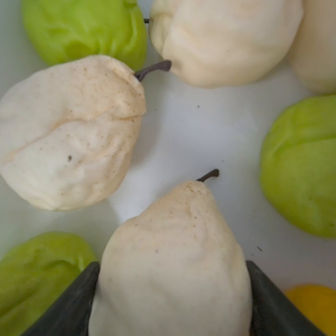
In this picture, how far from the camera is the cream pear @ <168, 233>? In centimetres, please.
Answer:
7.0
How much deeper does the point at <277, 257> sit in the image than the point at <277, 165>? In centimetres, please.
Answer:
3.2
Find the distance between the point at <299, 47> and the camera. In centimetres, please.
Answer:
9.9
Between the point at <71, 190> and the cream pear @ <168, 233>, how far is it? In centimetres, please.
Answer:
5.0
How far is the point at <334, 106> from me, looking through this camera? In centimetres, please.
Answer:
8.2
